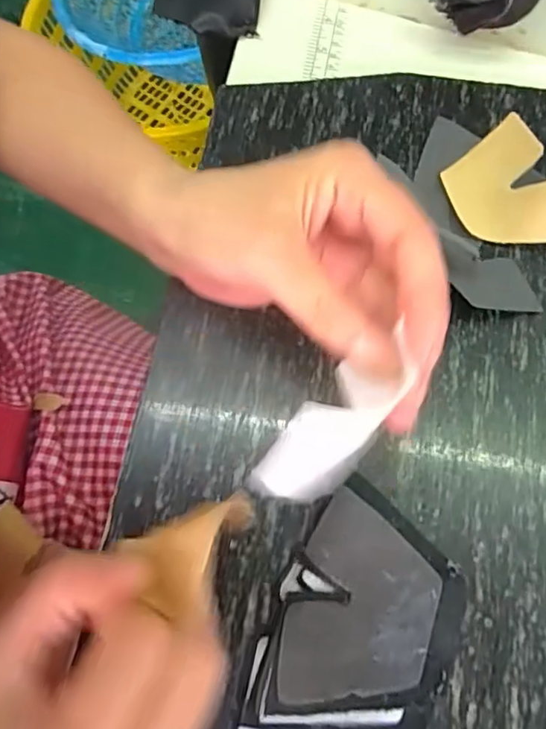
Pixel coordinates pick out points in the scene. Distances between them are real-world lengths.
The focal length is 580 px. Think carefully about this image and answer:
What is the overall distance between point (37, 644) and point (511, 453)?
20.7 cm

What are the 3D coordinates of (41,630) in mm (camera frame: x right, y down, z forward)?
(-73, 82, 213)

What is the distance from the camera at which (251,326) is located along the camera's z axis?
0.31m

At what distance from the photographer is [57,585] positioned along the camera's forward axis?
218 mm

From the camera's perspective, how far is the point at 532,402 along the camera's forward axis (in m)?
0.29

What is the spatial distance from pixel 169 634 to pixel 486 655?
144 mm

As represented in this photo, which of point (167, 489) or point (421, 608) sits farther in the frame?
point (167, 489)

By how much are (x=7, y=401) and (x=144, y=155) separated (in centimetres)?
23.5

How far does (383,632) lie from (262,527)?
0.223ft

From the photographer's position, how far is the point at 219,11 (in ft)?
1.19

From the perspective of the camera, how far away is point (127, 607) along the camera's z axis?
8.32 inches

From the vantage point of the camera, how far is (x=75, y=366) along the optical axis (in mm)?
443

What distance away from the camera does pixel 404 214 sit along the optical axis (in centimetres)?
18.6

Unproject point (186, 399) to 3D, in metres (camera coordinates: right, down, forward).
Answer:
(-0.041, 0.013, 0.302)

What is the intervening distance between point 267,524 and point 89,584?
9.1 centimetres

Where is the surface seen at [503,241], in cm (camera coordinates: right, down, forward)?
(12.7, -6.9, 29.8)

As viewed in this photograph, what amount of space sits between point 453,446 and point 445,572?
0.06m

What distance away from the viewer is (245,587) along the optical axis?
0.925 ft

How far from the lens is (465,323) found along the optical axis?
11.67 inches
